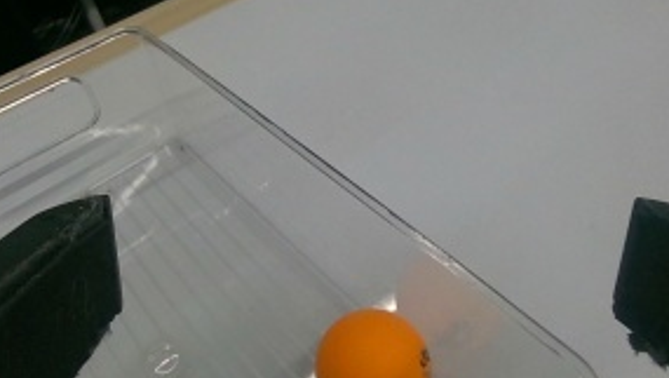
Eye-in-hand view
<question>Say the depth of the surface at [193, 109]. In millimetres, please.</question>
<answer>I'd say 275mm.</answer>
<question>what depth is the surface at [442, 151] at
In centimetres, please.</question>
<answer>Roughly 28.3cm.</answer>
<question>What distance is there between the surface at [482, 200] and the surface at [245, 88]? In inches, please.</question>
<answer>The distance is about 6.9in.</answer>
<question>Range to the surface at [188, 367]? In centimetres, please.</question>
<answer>Roughly 21.0cm from the viewpoint.</answer>
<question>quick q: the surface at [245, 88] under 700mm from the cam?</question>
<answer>yep</answer>
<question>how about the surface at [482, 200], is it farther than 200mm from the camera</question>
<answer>yep</answer>
